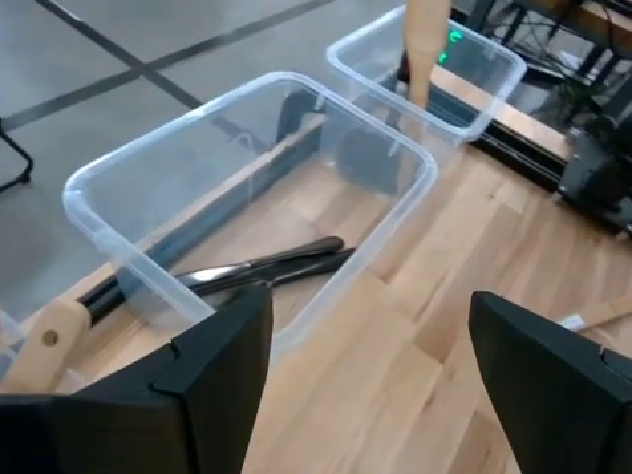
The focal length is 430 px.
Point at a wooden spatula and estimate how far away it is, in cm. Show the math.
Location: (424, 39)
Edges: (405, 49), (439, 54)
Apparent size = sqrt((439 - 405)^2 + (54 - 49)^2) = 34 px
Real size ≈ 4.7 cm
Distance = focal length * real size / apparent size = 430 * 4.7 / 34 = 59.4 cm
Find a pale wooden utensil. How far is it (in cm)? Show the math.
Location: (60, 325)
Edges: (25, 340), (65, 362)
Apparent size = sqrt((65 - 25)^2 + (362 - 340)^2) = 46 px
Real size ≈ 2.2 cm
Distance = focal length * real size / apparent size = 430 * 2.2 / 46 = 20.6 cm
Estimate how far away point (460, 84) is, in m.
0.78
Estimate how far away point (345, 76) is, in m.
0.46
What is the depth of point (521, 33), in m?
2.66
